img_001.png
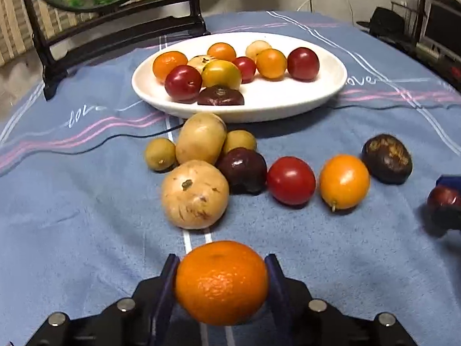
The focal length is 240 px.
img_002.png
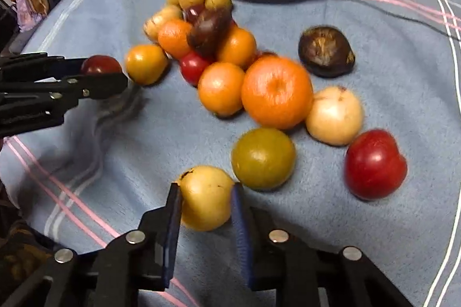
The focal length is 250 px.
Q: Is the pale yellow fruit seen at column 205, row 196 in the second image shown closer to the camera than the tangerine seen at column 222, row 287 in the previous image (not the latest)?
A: Nope.
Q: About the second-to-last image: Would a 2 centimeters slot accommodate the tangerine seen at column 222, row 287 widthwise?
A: Nope.
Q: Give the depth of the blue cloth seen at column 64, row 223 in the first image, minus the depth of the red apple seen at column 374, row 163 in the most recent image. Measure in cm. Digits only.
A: 5.0
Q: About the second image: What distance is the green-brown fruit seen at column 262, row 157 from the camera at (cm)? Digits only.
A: 13.3
